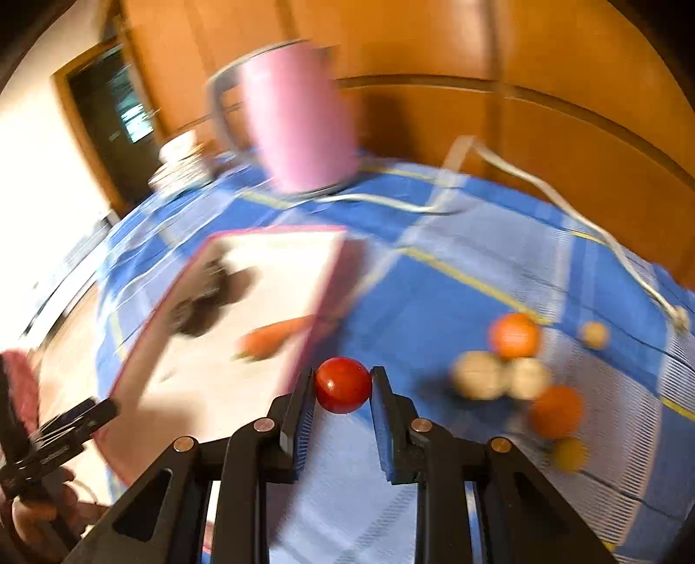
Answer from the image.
Where in the image do you see a red tomato, and how far from the camera (in cm)? Write "none" for anything that's not in the picture.
column 343, row 384, 11 cm

Between the spot at pixel column 475, row 188 and the spot at pixel column 412, row 396, which is at greater depth?
The spot at pixel column 475, row 188.

